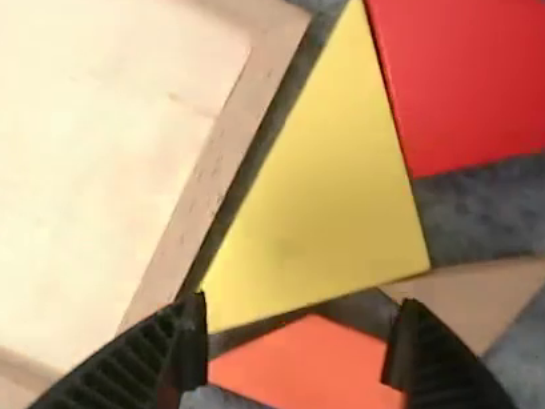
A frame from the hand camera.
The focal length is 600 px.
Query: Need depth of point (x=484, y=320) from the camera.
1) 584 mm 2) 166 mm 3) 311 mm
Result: 2
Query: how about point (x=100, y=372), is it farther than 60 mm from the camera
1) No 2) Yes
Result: 2
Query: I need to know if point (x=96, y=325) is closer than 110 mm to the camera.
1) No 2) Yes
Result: 1
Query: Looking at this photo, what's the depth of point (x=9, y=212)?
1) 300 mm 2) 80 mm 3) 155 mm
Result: 3
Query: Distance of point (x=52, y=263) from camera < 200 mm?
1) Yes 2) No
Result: 1
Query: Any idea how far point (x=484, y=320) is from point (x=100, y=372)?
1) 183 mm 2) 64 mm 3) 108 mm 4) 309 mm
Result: 3
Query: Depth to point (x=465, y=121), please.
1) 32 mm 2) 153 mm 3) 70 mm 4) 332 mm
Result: 2
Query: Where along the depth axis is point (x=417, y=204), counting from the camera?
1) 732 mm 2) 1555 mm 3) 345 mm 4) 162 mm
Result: 4
